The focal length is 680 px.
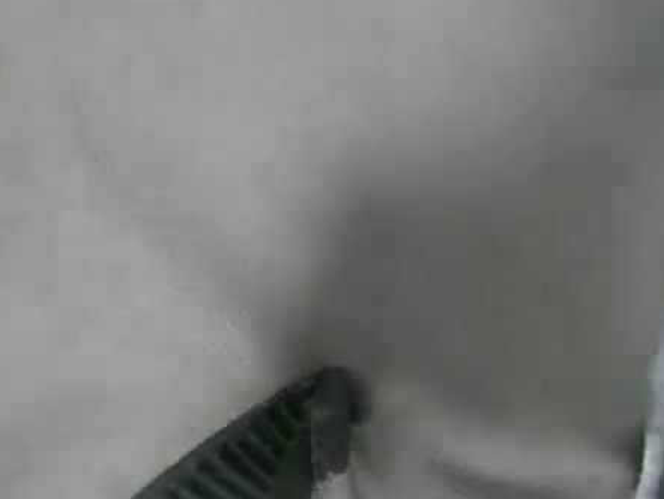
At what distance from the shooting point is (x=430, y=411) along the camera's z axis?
0.13 meters

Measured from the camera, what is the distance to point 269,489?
0.10 meters

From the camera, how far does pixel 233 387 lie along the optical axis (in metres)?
0.14

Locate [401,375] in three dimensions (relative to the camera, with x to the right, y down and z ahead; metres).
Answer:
(0.013, 0.024, 0.127)

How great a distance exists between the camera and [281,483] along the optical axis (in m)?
0.10

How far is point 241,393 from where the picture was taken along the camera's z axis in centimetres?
13.8

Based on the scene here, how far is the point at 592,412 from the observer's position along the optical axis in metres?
0.12

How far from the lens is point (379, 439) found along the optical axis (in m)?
0.13

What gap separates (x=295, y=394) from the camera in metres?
0.12

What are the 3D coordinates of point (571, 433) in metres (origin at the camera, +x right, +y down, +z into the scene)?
(0.044, 0.034, 0.120)

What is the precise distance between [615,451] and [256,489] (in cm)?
6.6

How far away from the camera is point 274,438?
4.31 inches

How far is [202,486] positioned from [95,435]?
0.06 metres

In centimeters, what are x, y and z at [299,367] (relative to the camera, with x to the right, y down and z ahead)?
(-0.6, 2.3, 13.3)
